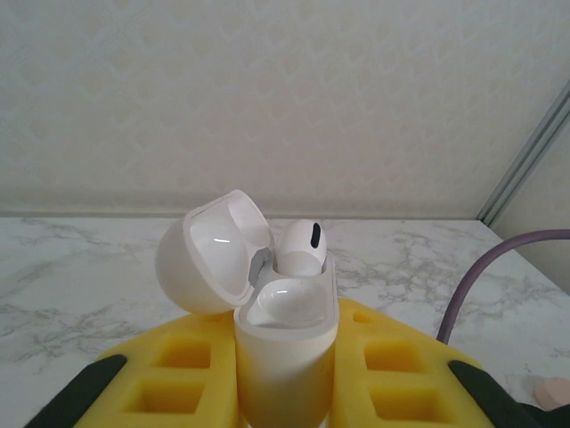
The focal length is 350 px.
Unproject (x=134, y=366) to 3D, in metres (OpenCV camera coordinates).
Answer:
(-0.027, 0.028, 0.062)

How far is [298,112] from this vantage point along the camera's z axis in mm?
554

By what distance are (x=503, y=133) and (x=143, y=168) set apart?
28.72 inches

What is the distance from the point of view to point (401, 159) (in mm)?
690

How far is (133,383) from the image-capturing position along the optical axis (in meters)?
0.058

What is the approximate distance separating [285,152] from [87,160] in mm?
304

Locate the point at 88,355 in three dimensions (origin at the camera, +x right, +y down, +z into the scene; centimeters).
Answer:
(-19.9, 14.5, 35.2)

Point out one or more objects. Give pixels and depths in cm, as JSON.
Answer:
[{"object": "white charging case", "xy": [285, 357], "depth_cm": 6.6}]

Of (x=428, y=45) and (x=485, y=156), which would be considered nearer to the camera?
(x=428, y=45)

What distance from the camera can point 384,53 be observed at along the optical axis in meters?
0.535

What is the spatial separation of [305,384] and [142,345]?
0.033m

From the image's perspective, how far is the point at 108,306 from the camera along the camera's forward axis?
403 mm

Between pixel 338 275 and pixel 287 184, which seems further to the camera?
pixel 287 184

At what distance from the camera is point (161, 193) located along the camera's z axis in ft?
1.869

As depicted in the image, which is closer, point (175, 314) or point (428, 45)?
point (175, 314)

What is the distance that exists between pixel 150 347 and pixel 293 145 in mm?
543

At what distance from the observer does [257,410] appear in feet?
0.239

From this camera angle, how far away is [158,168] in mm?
541
